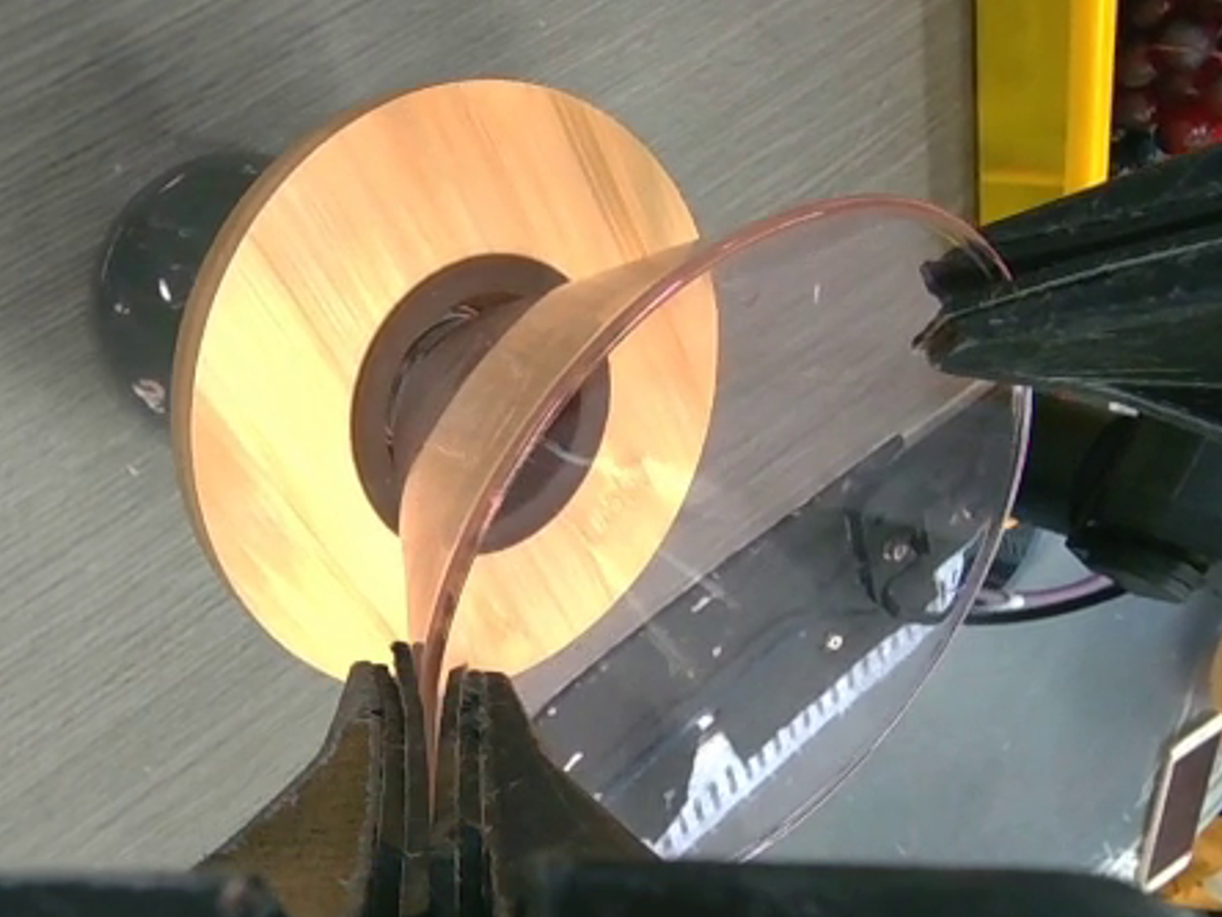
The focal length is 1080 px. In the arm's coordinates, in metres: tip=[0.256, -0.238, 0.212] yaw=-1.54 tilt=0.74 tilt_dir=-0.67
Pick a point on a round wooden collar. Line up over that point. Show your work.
Round wooden collar: pixel (444, 177)
Where the gripper would land: (277, 567)
Gap right in the image ≈ 0.034 m
Gap up in the image ≈ 0.067 m
Image right, in the arm's axes = (cos(yaw), sin(yaw)) = (cos(-1.54), sin(-1.54)) = (0.031, -1.000)
Image up, in the arm's axes = (-sin(yaw), cos(yaw)) = (1.000, 0.031)
Move = gap right · image right + gap up · image up = 0.034 · (0.031, -1.000) + 0.067 · (1.000, 0.031) = (0.068, -0.032) m
Target = tip + move = (0.256, -0.238) + (0.068, -0.032) = (0.324, -0.270) m
Distance to move = √(0.068² + (-0.032)²) = 0.075 m
Lined up already (within 0.02 m)? 0.075 ≥ 0.02, so no
